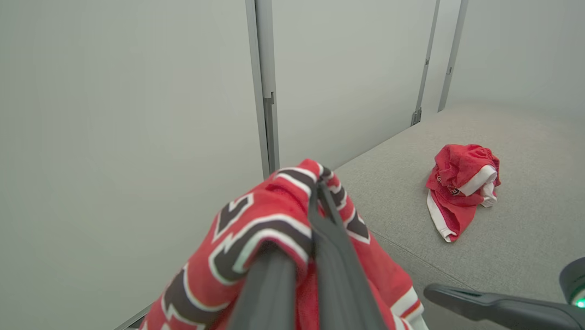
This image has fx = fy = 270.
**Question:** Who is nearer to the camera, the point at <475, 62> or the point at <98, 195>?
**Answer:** point at <98, 195>

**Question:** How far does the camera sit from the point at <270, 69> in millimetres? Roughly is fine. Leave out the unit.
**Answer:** 705

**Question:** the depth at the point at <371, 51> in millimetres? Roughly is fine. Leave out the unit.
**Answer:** 1006

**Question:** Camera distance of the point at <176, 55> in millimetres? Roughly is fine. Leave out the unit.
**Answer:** 532

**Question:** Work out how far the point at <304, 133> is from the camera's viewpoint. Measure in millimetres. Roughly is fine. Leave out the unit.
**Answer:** 884

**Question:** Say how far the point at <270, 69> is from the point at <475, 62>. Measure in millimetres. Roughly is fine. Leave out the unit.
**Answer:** 1078

